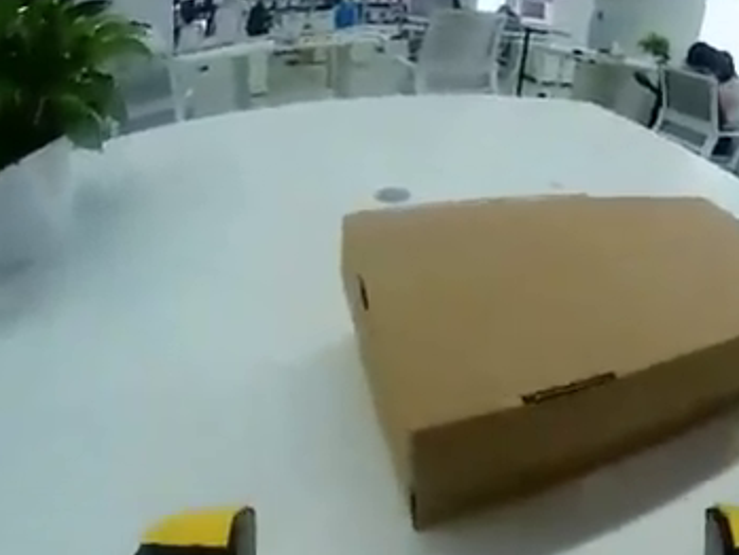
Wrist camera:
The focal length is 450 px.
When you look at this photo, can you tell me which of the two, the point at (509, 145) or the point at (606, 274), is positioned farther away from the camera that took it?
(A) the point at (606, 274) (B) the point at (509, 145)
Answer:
B
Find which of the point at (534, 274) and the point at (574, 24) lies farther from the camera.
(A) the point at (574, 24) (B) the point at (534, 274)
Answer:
A
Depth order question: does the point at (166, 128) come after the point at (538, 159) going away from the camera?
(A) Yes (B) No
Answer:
A
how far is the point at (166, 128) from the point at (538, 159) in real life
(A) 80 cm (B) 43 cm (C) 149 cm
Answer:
A
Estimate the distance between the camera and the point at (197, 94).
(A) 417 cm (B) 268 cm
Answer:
B
